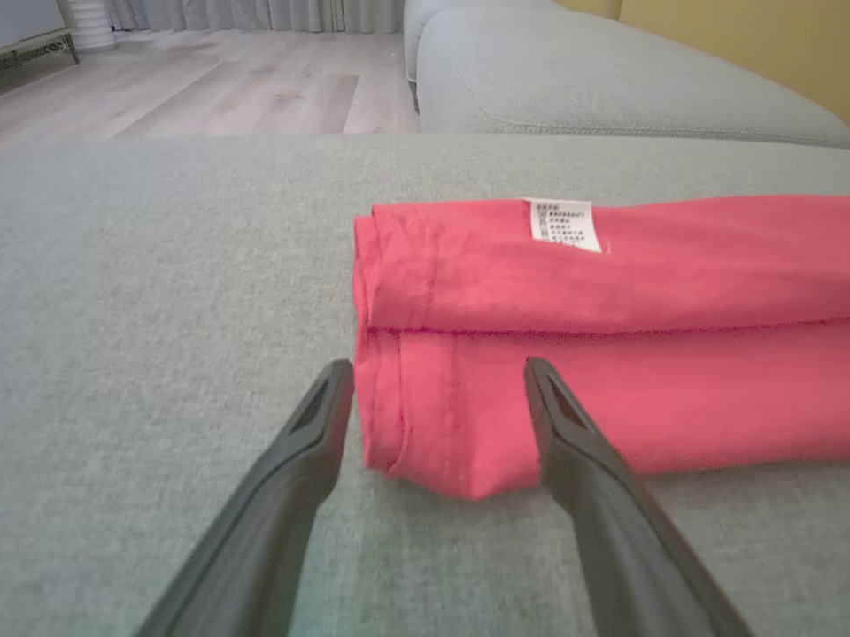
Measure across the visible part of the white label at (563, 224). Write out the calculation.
Physical span: about 2.6 cm
Edges: (531, 223), (593, 226)
Apparent span = sqrt((593 - 531)^2 + (226 - 223)^2) = 62 px
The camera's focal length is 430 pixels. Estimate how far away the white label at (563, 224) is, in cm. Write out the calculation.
Distance = focal length * physical span / apparent span = 430 * 2.6 / 62 = 18.0 cm
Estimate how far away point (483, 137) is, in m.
0.32
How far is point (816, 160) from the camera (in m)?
0.31
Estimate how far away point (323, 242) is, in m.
0.19
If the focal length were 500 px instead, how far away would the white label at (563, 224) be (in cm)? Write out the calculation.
Distance = focal length * physical span / apparent span = 500 * 2.6 / 62 = 21.0 cm
